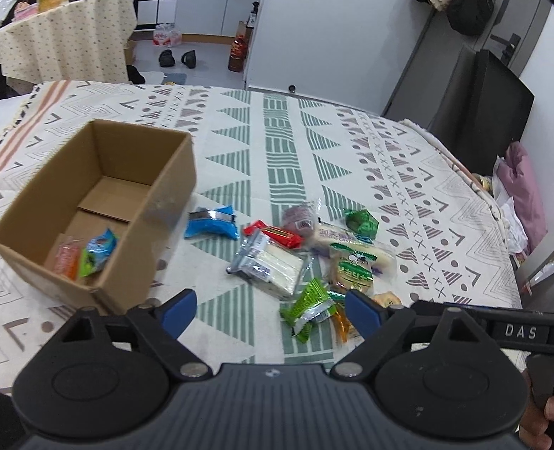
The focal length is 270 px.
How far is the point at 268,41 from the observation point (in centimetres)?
129.5

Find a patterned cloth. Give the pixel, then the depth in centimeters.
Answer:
(286, 152), 46.4 centimeters

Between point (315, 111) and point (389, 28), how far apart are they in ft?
3.963

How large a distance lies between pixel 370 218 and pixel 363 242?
0.163 feet

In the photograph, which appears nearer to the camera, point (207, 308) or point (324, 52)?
point (207, 308)

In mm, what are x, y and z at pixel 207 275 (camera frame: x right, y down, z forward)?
(-78, 57, 284)

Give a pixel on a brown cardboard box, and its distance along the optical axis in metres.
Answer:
[162,219], 0.238 metres

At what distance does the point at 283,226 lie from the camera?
0.337 metres

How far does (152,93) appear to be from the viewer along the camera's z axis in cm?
51.5

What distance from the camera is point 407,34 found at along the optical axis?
45.29 inches

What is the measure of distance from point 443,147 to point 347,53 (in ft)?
3.568

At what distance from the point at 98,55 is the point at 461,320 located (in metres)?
0.989

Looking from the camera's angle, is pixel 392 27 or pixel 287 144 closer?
pixel 287 144

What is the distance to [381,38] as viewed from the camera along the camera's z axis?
3.968 feet

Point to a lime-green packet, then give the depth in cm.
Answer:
(311,305), 25.0 cm

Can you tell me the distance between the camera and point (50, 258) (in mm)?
230

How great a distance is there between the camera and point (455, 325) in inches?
2.92

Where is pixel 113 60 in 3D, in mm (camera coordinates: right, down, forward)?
(-561, -574, 649)

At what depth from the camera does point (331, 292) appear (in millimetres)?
264

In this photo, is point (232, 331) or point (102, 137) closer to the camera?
point (232, 331)

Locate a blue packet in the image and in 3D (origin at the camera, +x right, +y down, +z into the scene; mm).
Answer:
(211,225), at (-76, 0, 303)

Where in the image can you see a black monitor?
[488, 113]

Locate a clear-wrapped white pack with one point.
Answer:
(272,265)
